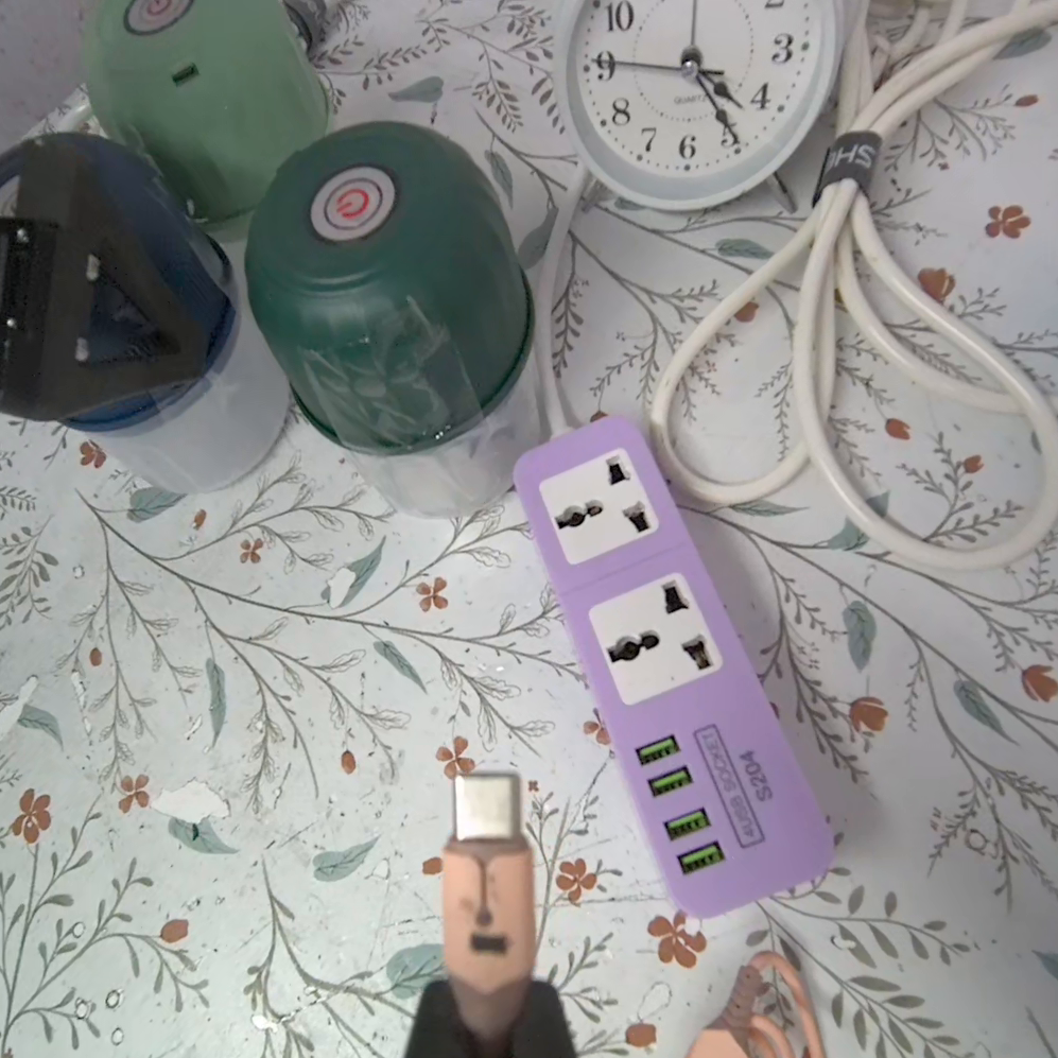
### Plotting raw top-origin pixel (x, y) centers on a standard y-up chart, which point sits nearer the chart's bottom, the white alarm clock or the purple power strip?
The white alarm clock

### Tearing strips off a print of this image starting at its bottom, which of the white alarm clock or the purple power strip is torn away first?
The purple power strip

